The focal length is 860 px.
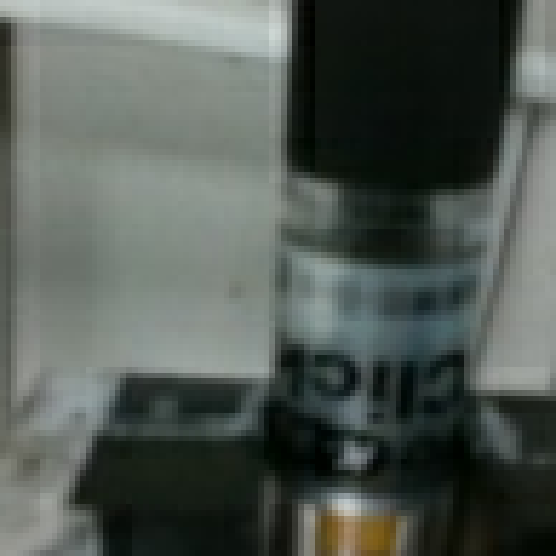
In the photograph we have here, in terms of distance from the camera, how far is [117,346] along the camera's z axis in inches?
5.05

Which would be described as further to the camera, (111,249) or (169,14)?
(111,249)

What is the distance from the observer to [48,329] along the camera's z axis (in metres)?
0.13

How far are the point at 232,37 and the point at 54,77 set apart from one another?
0.099 ft

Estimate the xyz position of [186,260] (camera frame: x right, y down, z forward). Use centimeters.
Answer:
(-1.3, -0.2, 12.2)

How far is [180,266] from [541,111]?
0.172 ft

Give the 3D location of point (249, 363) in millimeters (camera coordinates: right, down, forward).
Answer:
(-4, 12, 125)

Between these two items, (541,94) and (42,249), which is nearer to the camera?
(541,94)

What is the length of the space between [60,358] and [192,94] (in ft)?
0.14

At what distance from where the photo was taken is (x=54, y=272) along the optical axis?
0.412ft

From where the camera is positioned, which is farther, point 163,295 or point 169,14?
point 163,295

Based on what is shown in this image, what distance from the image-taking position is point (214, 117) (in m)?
0.12

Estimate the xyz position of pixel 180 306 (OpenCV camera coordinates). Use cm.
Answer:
(-1.4, 0.4, 12.5)

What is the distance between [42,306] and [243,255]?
3.1 centimetres

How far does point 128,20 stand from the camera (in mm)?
99

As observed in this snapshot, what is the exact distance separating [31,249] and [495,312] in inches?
2.54

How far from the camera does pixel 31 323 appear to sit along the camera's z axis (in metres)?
0.13

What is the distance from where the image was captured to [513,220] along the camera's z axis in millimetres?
103

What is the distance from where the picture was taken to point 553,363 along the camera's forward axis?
0.351 ft

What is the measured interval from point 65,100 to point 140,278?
2.5 cm

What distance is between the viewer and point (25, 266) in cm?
12.6
